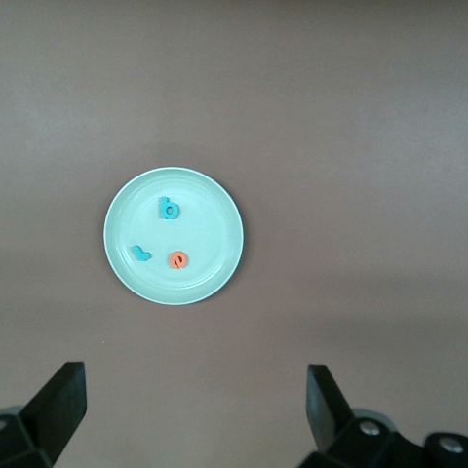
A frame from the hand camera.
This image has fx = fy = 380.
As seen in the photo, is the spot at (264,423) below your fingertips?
yes
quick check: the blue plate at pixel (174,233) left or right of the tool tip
left
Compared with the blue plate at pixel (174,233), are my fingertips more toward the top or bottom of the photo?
bottom
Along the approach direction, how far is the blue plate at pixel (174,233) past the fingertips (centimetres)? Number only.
39.6
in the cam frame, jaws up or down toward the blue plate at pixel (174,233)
up
